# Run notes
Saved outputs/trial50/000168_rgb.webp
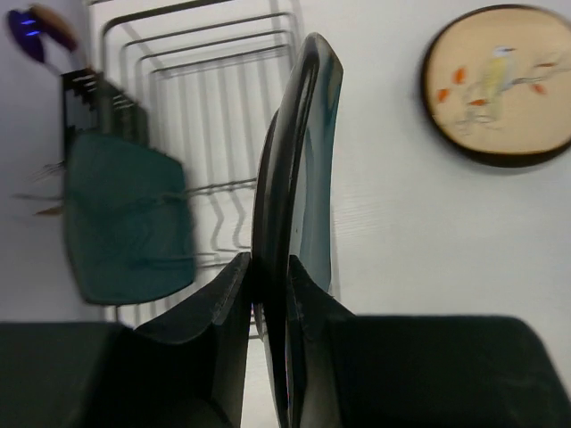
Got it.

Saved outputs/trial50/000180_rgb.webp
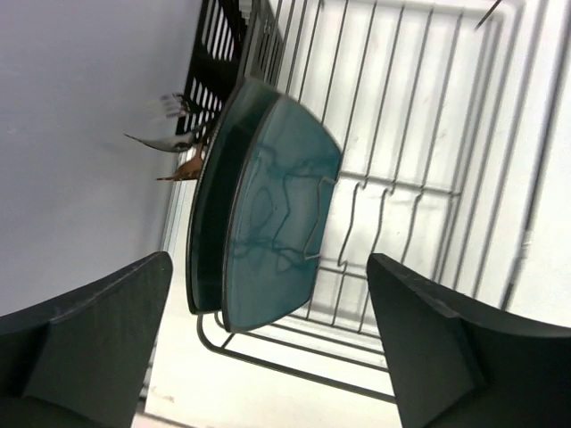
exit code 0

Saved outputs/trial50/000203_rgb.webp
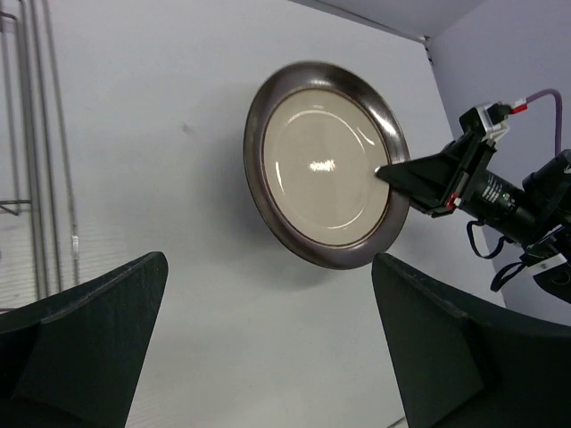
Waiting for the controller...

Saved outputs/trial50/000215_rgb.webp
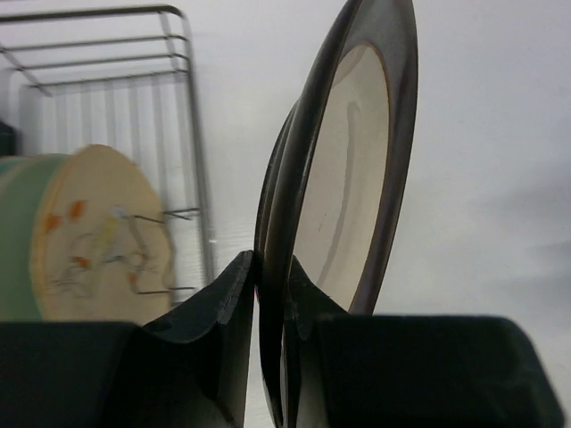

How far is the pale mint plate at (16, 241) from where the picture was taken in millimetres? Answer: The camera is 247 mm from the pale mint plate at (16, 241).
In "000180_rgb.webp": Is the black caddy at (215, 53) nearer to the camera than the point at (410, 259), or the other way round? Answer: The black caddy at (215, 53) is in front.
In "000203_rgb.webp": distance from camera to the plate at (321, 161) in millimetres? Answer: 372 mm from the camera.
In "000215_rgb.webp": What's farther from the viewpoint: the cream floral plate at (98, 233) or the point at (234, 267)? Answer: Farther: the cream floral plate at (98, 233)
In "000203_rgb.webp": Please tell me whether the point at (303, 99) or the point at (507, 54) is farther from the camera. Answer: The more distant is the point at (507, 54).
